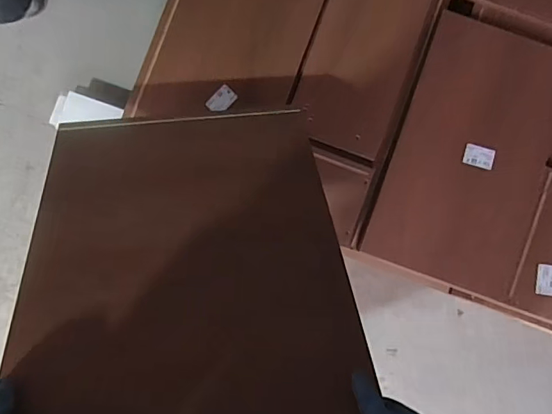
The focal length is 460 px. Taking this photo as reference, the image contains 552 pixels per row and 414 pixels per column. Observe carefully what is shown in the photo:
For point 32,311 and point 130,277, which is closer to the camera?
point 32,311

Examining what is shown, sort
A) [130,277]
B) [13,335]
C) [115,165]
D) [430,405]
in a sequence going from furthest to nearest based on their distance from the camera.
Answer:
[430,405] > [115,165] > [130,277] > [13,335]

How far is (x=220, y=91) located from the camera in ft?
3.204

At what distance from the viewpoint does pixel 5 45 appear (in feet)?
4.037

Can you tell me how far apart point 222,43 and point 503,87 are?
1.973ft

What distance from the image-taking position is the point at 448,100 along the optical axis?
1006mm

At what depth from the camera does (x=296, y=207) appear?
2.416 feet

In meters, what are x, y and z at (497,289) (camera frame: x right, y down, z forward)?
(0.467, 0.173, 1.032)

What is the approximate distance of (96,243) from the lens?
65.5 cm

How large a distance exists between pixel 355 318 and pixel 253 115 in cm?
38.1

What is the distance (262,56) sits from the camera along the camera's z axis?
994 millimetres

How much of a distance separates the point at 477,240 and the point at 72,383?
0.852m

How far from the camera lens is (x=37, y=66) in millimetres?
1247

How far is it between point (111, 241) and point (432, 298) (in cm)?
97.0

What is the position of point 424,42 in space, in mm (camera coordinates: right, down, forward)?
(321, -365, 1030)

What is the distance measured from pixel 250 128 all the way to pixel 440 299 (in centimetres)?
83.8

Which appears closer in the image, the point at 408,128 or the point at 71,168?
the point at 71,168

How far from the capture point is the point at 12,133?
1227 mm

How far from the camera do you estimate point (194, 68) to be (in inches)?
38.42

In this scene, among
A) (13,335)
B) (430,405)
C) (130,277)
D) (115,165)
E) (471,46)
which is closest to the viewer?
(13,335)

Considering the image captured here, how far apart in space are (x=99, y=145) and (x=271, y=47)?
466 millimetres

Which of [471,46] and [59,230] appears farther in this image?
[471,46]

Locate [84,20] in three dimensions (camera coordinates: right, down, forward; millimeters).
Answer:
(-552, -536, 1249)
